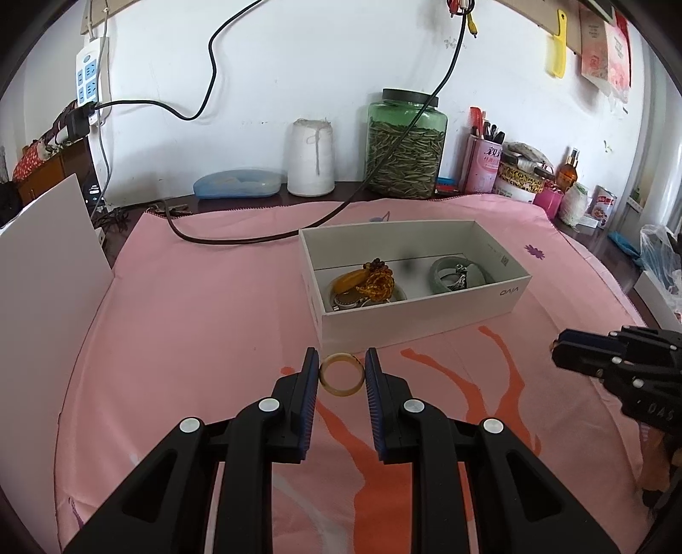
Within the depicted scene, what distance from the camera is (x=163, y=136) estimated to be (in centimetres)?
31.8

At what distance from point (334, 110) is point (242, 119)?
150mm

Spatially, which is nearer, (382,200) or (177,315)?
(177,315)

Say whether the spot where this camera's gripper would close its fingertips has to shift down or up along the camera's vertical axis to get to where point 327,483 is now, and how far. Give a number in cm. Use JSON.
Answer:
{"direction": "down", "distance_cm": 7.0}

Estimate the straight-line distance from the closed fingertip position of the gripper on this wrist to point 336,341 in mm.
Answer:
34

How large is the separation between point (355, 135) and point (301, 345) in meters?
0.360

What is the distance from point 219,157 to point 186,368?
368 mm

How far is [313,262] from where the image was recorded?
0.231 m

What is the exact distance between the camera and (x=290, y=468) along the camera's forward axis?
11.8 centimetres

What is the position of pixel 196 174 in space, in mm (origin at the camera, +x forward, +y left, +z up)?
(383, 260, 206)

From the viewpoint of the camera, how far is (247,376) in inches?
6.31

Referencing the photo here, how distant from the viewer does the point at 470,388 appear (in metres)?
0.159

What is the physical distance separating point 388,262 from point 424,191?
0.193 m

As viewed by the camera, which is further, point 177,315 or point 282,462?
point 177,315

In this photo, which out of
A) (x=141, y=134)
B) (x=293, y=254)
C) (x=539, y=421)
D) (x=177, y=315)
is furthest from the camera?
(x=141, y=134)

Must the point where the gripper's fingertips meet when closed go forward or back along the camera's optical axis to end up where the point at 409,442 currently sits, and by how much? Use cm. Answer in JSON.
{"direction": "back", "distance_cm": 6.4}

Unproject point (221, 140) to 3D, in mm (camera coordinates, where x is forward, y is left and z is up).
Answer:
(352, 202, 249)

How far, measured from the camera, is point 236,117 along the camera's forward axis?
330mm

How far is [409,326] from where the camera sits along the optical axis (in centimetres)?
17.5

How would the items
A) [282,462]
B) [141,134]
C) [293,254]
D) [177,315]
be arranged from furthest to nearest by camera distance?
[141,134], [293,254], [177,315], [282,462]

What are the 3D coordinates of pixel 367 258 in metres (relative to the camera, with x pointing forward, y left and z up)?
(0.245, -0.024, 0.029)

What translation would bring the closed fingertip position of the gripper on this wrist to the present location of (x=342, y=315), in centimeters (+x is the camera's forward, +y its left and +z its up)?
(1.7, 0.0, 2.0)

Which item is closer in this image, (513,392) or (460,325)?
(513,392)

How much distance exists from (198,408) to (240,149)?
1.299 feet

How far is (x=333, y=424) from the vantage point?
0.141 meters

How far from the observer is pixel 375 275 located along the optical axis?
0.195 m

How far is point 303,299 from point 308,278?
31mm
